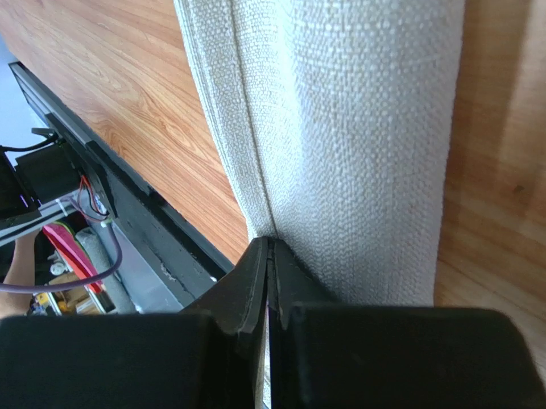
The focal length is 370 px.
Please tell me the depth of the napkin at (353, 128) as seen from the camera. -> About 8.8 cm from the camera.
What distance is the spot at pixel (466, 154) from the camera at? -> Approximately 7.7 cm.
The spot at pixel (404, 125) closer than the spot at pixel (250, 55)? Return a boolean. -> True
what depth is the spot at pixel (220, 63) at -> Depth: 12.4 cm.
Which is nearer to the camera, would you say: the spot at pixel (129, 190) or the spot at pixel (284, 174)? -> The spot at pixel (284, 174) is nearer the lens.
